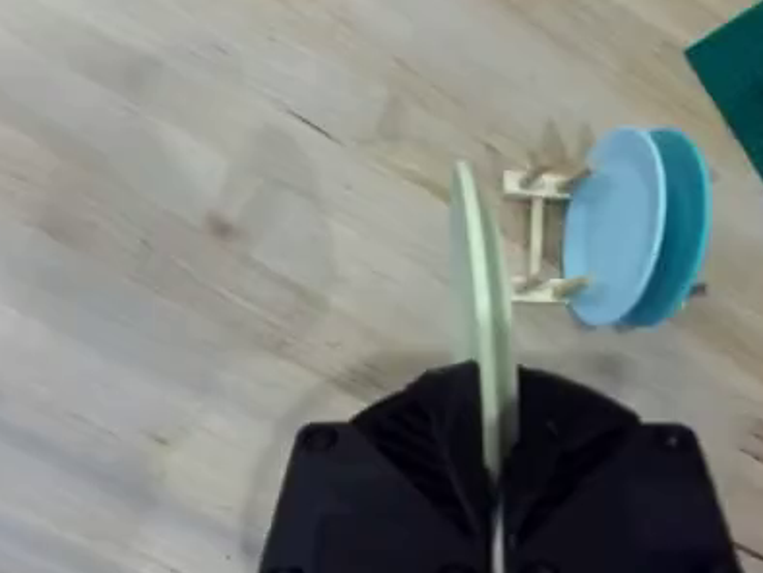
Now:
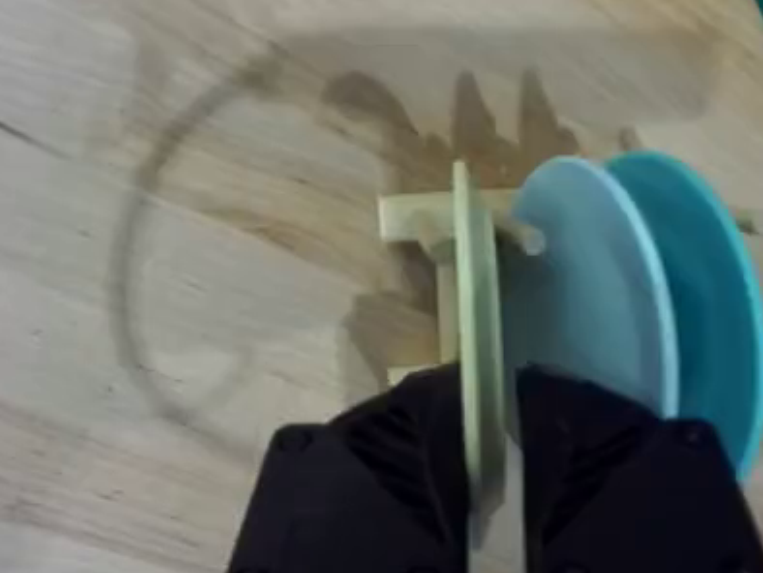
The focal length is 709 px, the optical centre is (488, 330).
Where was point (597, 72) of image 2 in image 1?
[624, 125]
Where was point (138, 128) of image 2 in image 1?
[384, 135]
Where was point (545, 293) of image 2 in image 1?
[603, 199]
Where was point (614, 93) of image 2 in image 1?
hidden
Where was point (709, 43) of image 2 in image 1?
[685, 114]
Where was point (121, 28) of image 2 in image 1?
[383, 87]
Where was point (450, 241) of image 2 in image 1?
[545, 200]
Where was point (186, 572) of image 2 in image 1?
hidden
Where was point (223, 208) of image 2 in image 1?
[422, 180]
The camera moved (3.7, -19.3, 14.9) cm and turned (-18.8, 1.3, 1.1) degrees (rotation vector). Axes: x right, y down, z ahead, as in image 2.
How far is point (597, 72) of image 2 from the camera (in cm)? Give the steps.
In image 1: (624, 125)
Lens distortion: small
Corrected for the turn = (624, 125) rotated by (18.8, -1.3, -1.1) degrees = (622, -166)
Disparity in y = -166 - 72 = -238 px
Pixels from centre = -166 - 330 = -496 px
Depth = (focal length · move down - pixels from centre · move ahead) / disparity = (709 · (-19.3) - (-496) · 14.9) / (-238) = (-13683.7 - (-7390.4)) / (-238) = -6293.3 / (-238) = 26.4 cm
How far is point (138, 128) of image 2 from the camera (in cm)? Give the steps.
In image 1: (384, 135)
Lens distortion: small
Corrected for the turn = (384, 135) rotated by (18.8, -1.3, -1.1) degrees = (342, -150)
Disparity in y = -150 - 128 = -278 px
Pixels from centre = -150 - 330 = -480 px
Depth = (focal length · move down - pixels from centre · move ahead) / disparity = (709 · (-19.3) - (-480) · 14.9) / (-278) = (-13683.7 - (-7152)) / (-278) = -6531.7 / (-278) = 23.5 cm
